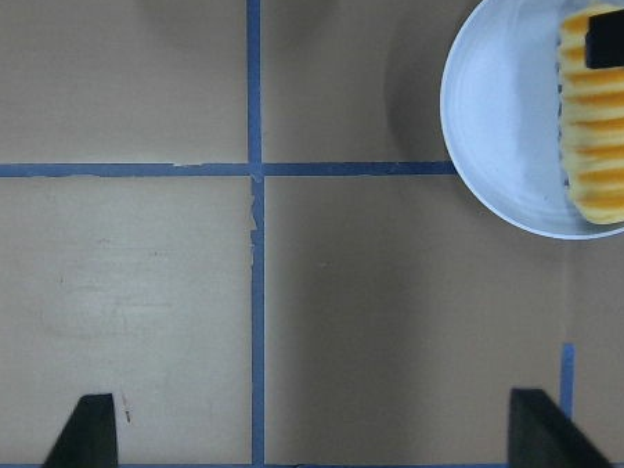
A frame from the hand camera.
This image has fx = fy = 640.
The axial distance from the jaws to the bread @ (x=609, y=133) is 28.0 cm.
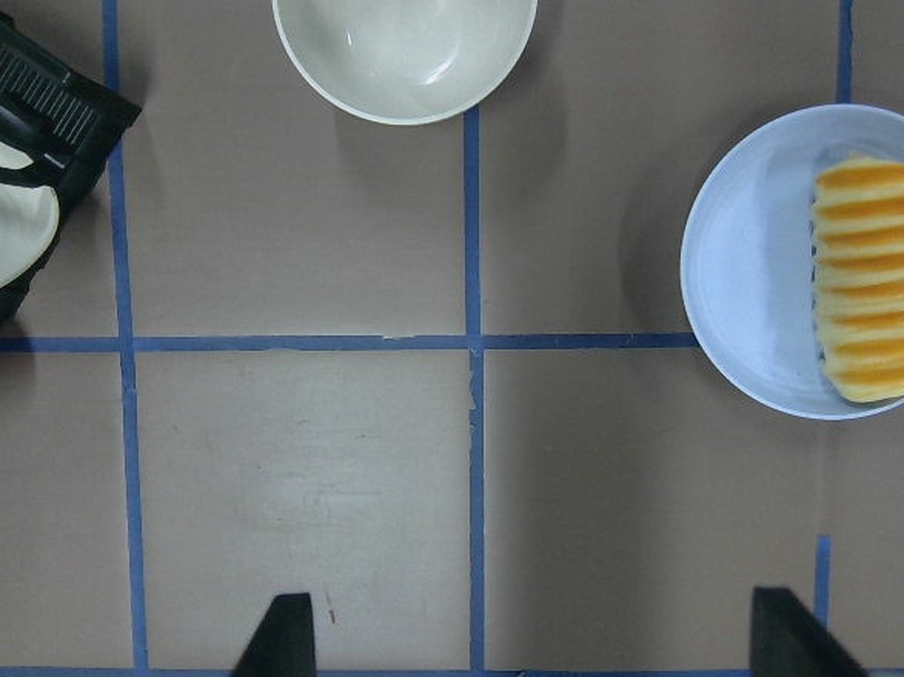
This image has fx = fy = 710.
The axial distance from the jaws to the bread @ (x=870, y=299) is 27.8 cm.
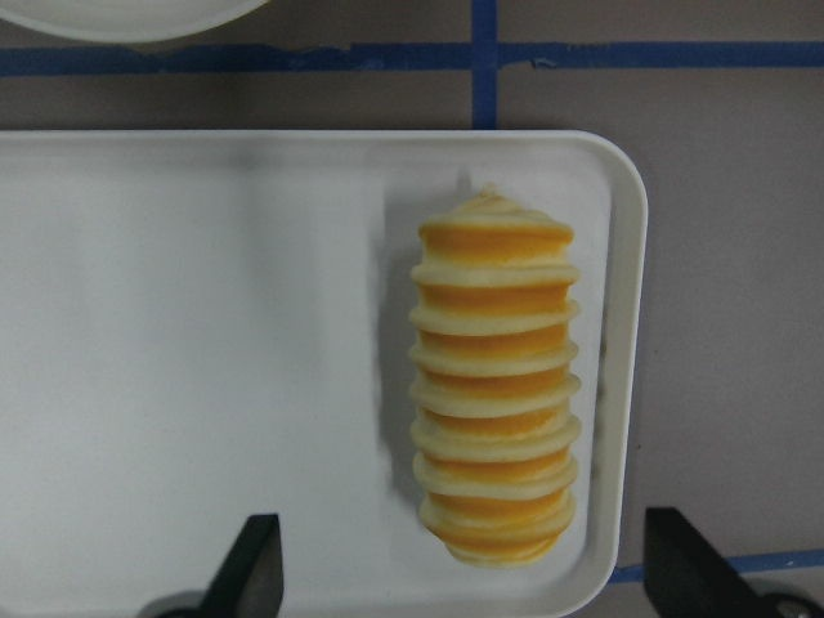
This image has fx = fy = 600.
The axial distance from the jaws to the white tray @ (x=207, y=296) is 8.8 cm.
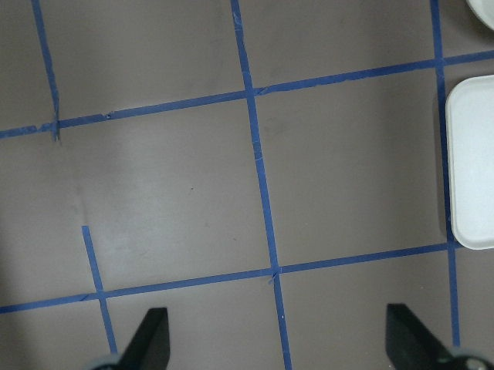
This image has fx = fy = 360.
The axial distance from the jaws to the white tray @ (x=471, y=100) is 30.1 cm.
